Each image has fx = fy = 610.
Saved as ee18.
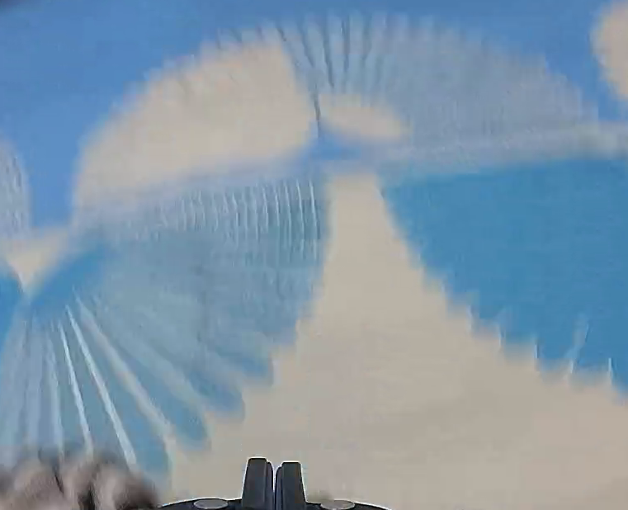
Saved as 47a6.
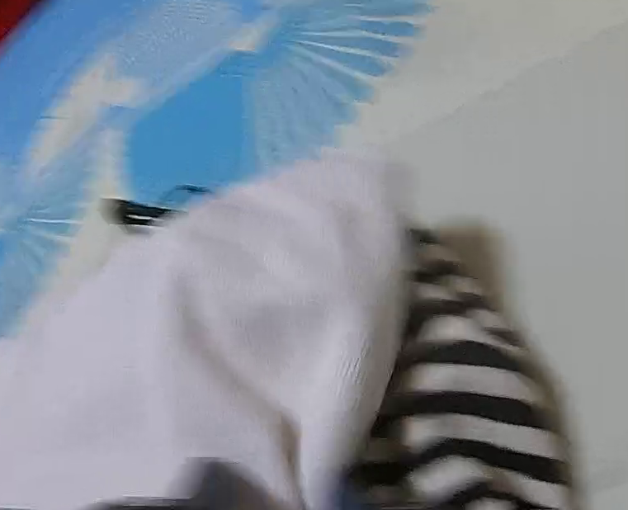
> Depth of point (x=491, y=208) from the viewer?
It's about 26.0 centimetres away.
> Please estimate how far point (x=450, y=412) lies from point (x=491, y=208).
roughly 13.1 centimetres
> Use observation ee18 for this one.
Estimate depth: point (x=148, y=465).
The depth is 20.0 centimetres.
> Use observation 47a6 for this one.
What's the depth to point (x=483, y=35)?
About 30.3 centimetres.
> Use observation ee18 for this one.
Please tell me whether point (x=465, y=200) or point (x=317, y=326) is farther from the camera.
Point (x=465, y=200) is more distant.
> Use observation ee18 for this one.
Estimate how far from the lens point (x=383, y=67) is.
35.7 centimetres.
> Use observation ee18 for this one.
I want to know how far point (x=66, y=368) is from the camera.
About 23.3 centimetres.
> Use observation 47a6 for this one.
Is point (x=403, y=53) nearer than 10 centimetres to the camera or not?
no
